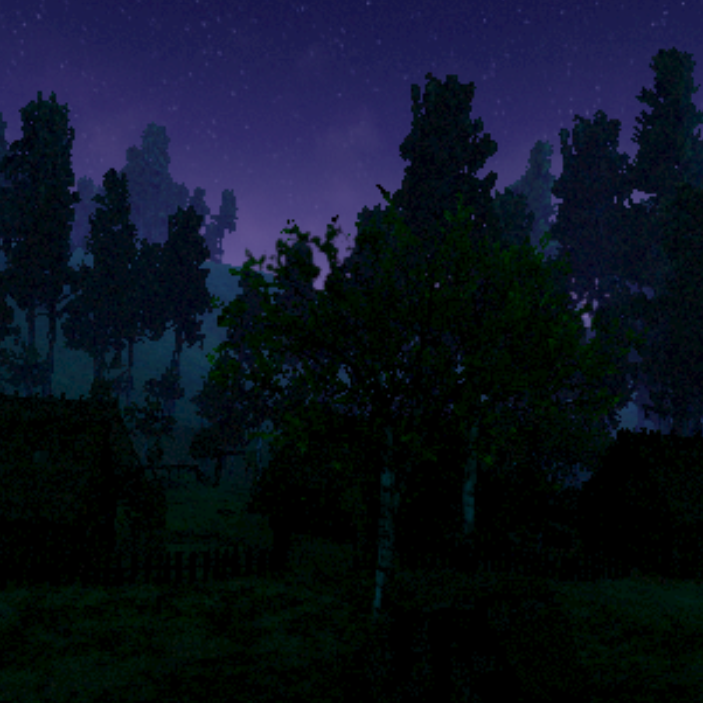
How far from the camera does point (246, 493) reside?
68.8 m

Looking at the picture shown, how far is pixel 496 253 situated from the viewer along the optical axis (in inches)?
1513

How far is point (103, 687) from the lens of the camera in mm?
16835

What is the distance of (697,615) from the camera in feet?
116

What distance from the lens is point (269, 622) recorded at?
23346mm
